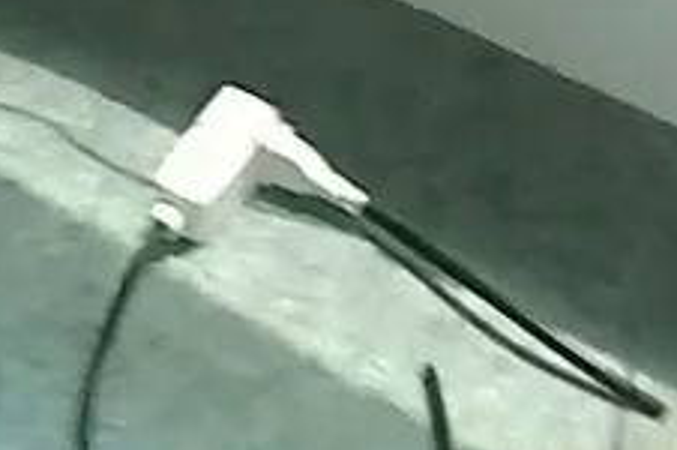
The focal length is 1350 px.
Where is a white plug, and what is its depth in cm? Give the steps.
Position in the image: (235, 148)
Endpoints: (203, 242), (301, 136)
Span in the image = sqrt((301 - 203)^2 + (242 - 136)^2) = 144 px
Actual span ≈ 4.9 cm
Depth = focal length * actual span / span in the image = 1350 * 4.9 / 144 = 45.9 cm
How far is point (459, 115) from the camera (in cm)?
49.9
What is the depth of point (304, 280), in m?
0.46
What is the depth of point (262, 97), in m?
0.50
